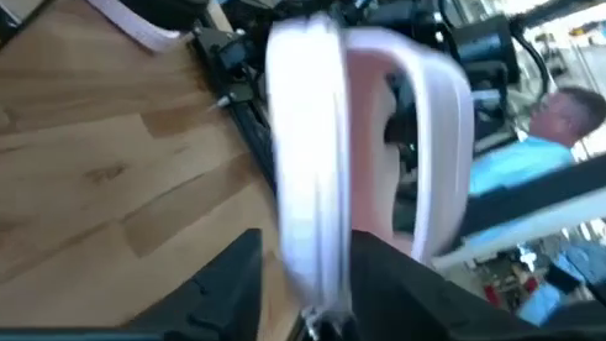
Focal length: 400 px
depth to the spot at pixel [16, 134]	284 mm
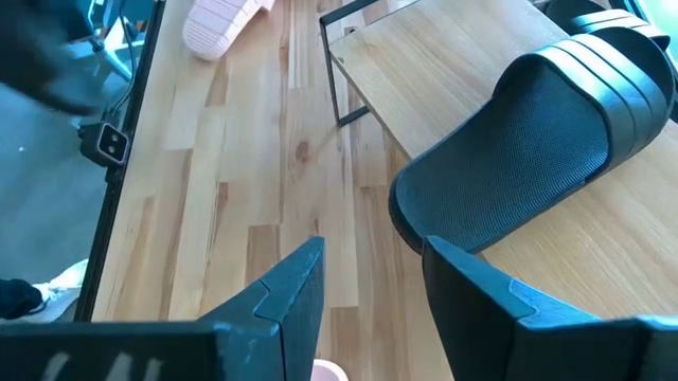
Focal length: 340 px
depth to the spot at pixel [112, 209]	453 mm
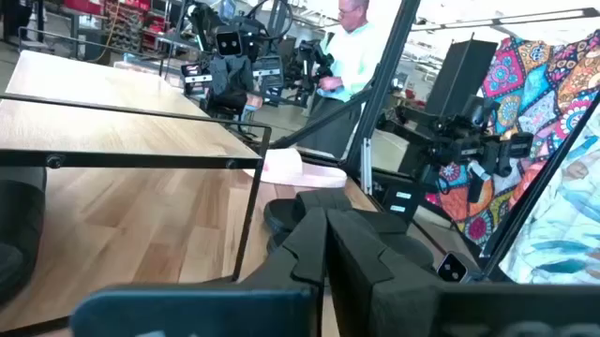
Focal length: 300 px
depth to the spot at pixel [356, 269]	67 mm
